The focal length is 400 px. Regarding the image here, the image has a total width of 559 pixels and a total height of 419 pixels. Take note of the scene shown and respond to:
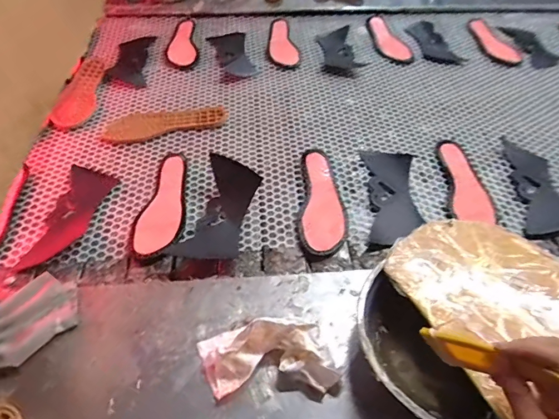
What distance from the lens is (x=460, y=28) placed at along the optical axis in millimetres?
1026

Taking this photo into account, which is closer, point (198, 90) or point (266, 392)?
point (266, 392)

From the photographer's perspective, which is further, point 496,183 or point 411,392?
point 496,183

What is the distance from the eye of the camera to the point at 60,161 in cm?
73.0

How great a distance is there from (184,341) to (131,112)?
1.761 feet

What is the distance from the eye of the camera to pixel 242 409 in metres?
0.437

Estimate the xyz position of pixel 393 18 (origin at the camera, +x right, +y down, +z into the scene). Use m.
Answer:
(0.303, -0.510, 1.069)

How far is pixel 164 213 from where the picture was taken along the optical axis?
63.4cm

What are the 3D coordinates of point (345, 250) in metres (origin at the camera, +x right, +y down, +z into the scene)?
(0.099, 0.062, 0.608)

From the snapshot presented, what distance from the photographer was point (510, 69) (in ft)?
3.060

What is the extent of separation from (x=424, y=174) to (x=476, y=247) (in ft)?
0.787

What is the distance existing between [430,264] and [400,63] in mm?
620

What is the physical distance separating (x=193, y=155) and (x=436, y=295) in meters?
0.488

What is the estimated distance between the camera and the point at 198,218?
2.109ft

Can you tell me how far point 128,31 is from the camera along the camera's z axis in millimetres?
1024

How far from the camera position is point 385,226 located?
2.093 ft

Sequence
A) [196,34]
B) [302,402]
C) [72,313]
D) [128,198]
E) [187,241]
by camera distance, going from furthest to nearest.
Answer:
[196,34] > [128,198] > [187,241] > [72,313] > [302,402]

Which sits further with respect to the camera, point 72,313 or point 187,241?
point 187,241

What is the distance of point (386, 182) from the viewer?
0.687 metres

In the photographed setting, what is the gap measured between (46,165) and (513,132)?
0.881 metres

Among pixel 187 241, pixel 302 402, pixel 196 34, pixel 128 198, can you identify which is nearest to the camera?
pixel 302 402

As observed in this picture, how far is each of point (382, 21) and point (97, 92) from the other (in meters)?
0.735

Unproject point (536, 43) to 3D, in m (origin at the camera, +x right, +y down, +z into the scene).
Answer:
(0.657, -0.424, 1.027)
